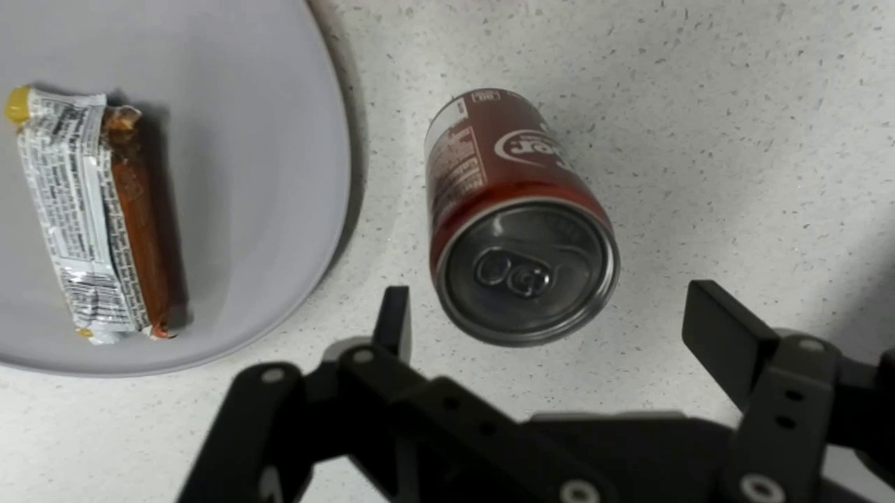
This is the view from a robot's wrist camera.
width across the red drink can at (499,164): 4.9 centimeters.
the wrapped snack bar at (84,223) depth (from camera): 20.9 centimeters.
